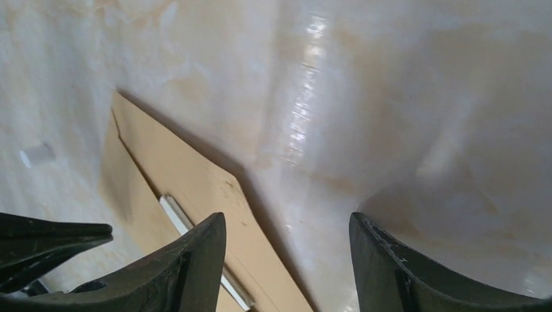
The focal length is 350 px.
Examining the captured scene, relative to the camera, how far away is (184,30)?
0.578 ft

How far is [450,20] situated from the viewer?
0.101 meters

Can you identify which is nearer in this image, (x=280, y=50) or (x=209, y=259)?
(x=209, y=259)

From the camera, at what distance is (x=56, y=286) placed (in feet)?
1.906

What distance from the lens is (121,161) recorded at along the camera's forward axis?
0.269 metres

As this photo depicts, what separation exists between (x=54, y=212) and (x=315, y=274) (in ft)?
1.268

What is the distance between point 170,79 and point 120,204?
0.152 metres

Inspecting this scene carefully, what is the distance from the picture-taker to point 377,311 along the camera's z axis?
10.0cm

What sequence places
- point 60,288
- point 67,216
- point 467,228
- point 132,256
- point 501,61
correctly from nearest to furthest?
point 501,61, point 467,228, point 132,256, point 67,216, point 60,288

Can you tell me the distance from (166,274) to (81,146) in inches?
10.65

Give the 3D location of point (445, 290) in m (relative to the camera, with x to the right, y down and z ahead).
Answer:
(0.034, 0.027, 0.066)

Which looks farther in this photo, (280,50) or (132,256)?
(132,256)

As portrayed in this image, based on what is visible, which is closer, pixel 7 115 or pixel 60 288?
pixel 7 115

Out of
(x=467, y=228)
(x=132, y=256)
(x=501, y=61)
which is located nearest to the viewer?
(x=501, y=61)

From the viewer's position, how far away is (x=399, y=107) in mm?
119

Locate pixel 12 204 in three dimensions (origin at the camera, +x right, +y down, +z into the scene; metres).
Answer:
(-0.418, 0.079, 0.567)

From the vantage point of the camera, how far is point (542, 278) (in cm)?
10.6

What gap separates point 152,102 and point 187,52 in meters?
0.050

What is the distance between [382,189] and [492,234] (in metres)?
0.041

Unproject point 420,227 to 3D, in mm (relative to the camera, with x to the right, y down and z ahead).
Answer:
(56, 28, 129)

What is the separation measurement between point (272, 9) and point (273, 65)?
22 millimetres

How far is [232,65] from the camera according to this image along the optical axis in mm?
163

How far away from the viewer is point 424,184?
0.122m
